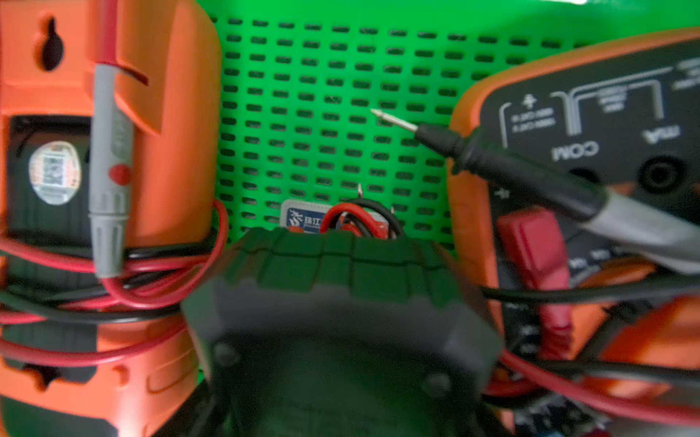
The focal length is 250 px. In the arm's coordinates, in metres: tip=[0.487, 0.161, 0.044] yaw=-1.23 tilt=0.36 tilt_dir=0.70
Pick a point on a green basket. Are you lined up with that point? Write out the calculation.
Green basket: at (319, 61)
Where the gripper would land: (345, 324)
Error right in the image ≈ -0.013 m
Error up in the image ≈ 0.111 m
Image right, in the arm's axes = (cos(yaw), sin(yaw)) = (cos(-1.23), sin(-1.23)) = (0.334, -0.942)
Image up, in the arm's axes = (-sin(yaw), cos(yaw)) = (0.942, 0.334)
Move = error right · image right + error up · image up = -0.013 · (0.334, -0.942) + 0.111 · (0.942, 0.334) = (0.100, 0.049) m
Goal = tip + move = (0.487, 0.161) + (0.100, 0.049) = (0.587, 0.210) m
Distance to move = √(0.100² + 0.049²) = 0.111 m
Lined up (within 0.02 m)? 0.111 ≥ 0.02, so no
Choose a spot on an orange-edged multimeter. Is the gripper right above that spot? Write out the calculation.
Orange-edged multimeter: at (596, 110)
Where the gripper would land: (345, 324)
Error right in the image ≈ 0.071 m
Error up in the image ≈ 0.082 m
Image right, in the arm's axes = (cos(yaw), sin(yaw)) = (cos(-1.23), sin(-1.23)) = (0.334, -0.942)
Image up, in the arm's axes = (-sin(yaw), cos(yaw)) = (0.942, 0.334)
Move = error right · image right + error up · image up = 0.071 · (0.334, -0.942) + 0.082 · (0.942, 0.334) = (0.101, -0.039) m
Goal = tip + move = (0.487, 0.161) + (0.101, -0.039) = (0.588, 0.122) m
Distance to move = √(0.101² + (-0.039)²) = 0.108 m
Lined up (within 0.02 m)? 0.108 ≥ 0.02, so no
